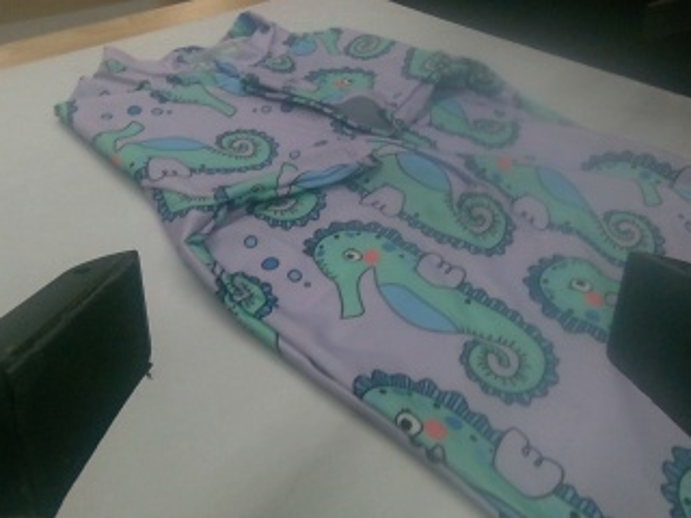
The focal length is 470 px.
**quick q: the dress @ <432, 260> under 300 mm from the cam? Yes or no?**
Yes

**What depth does the camera see point <260, 484> at (millimetres)? Roughly is fine. Tell me briefly.**
About 151 mm.

**Estimate how far from the lens point <182, 42> is. Give it in millimetres. Roughly is fine. Tell me briefly.**
Depth: 393 mm.

**Distance of point <504, 91> from the lens (millimetres)? Roughly is fine. Tell me briefly.**
It's 358 mm away.

**Which is more close to camera, point <432, 152> or point <681, 147>? Tell me briefly.**
The nearer one is point <432, 152>.

**At what distance from the camera does point <467, 48> appear (millimetres)? Roughly is fine. Tell me briefly.**
Estimated at 438 mm.

**Compute the depth of point <111, 402> in camera coordinates. Give it in millimetres. Roughly is fine. Tell me briefly.**
The camera is 75 mm from point <111, 402>.

